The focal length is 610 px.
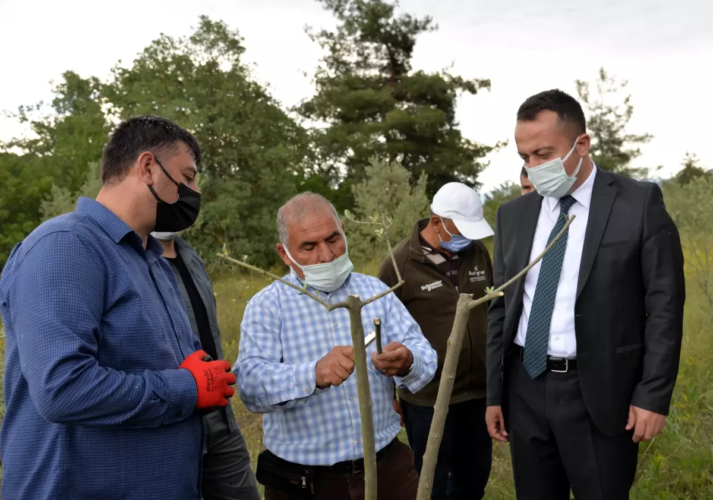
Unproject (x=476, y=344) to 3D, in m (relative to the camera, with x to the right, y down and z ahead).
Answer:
(0.70, 0.55, 3.56)

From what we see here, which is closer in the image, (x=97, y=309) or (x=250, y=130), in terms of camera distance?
(x=97, y=309)

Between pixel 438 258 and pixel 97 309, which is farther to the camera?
pixel 438 258

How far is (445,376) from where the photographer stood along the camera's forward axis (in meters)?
1.30

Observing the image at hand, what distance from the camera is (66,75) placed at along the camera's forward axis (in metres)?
33.5

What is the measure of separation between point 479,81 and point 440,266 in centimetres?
2479

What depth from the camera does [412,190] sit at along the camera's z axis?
19.6 metres

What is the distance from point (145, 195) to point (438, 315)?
2.03m

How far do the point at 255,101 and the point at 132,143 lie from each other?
2276 cm

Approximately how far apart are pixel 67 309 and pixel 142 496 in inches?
24.2

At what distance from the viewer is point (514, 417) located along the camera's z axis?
2.66 metres

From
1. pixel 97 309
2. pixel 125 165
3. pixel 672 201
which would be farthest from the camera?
pixel 672 201

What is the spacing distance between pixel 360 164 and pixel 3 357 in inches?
854

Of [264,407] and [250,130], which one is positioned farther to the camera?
[250,130]

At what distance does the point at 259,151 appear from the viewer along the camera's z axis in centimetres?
2303

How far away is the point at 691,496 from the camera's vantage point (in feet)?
11.6

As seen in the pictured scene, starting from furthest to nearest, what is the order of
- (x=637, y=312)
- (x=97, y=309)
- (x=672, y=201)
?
1. (x=672, y=201)
2. (x=637, y=312)
3. (x=97, y=309)

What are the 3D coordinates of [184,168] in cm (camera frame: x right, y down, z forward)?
(-60, -28, 213)

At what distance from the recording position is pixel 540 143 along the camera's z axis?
104 inches

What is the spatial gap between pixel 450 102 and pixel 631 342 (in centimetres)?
2526

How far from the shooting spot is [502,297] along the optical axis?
9.09ft

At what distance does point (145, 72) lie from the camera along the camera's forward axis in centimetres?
2400

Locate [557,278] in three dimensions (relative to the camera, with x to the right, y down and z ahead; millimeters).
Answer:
(810, 114, 2480)
